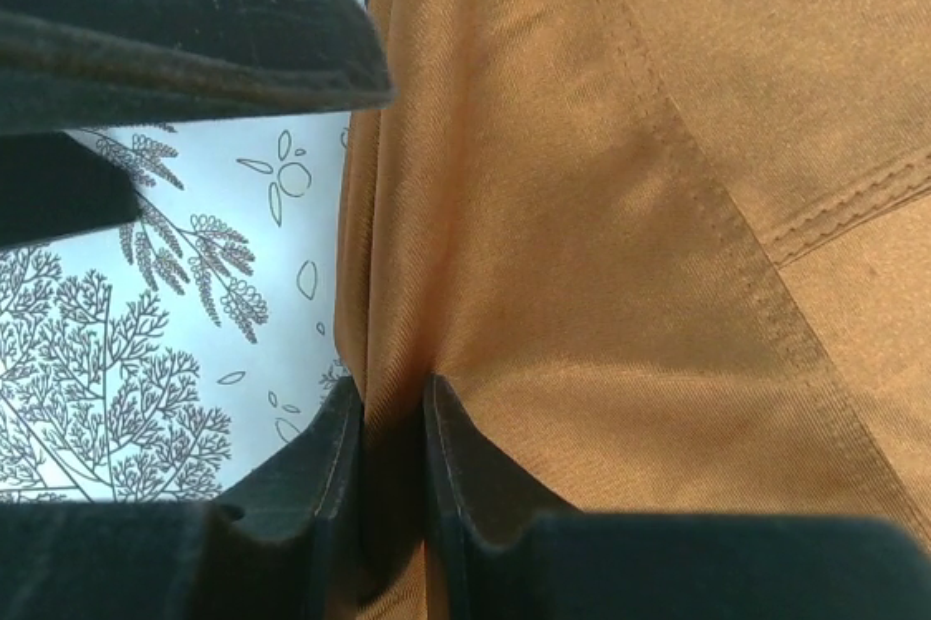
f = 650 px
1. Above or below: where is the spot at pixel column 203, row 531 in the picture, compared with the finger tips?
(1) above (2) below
(2) below
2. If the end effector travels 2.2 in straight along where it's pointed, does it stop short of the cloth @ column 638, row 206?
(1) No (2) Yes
(1) No
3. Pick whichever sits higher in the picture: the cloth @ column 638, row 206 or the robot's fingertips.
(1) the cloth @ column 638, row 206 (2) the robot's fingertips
(1) the cloth @ column 638, row 206
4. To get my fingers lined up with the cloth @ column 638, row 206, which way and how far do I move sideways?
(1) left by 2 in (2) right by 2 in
(2) right by 2 in
